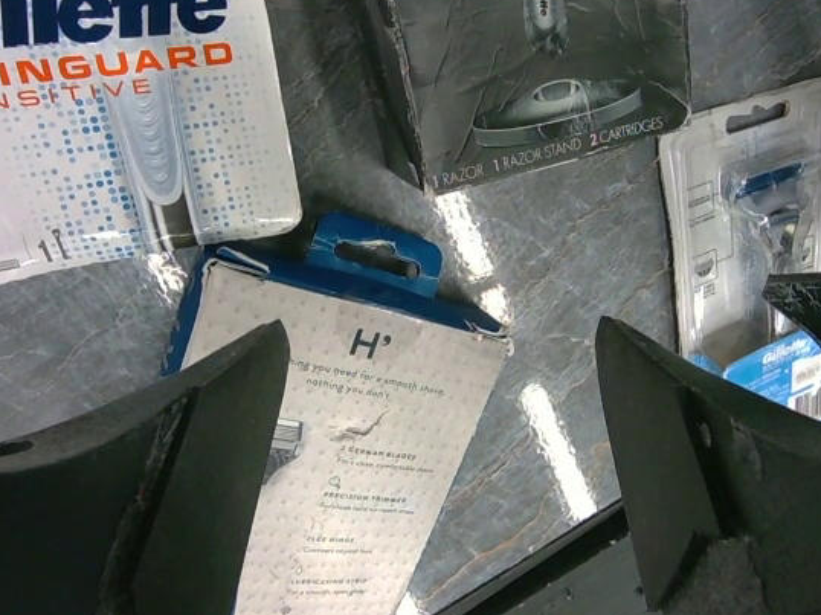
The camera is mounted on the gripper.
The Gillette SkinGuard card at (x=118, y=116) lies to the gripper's left.
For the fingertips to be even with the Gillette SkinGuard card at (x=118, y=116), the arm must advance 63 mm.
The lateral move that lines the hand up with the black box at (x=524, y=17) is 25 mm to the right.
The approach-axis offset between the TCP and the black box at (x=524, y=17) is 87 mm.
